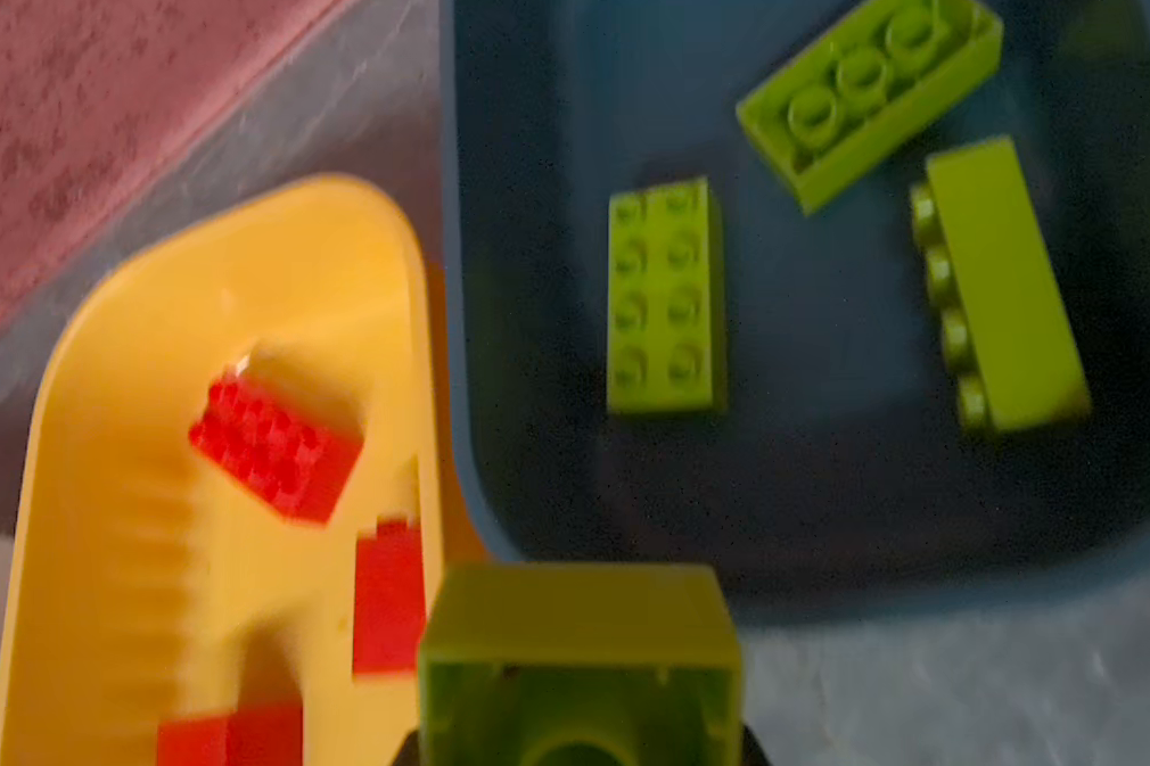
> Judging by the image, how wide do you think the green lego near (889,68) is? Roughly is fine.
Roughly 4 cm.
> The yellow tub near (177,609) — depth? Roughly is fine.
Roughly 29 cm.
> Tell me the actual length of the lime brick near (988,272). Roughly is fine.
Roughly 6 cm.
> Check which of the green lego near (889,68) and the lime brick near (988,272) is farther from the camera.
The green lego.
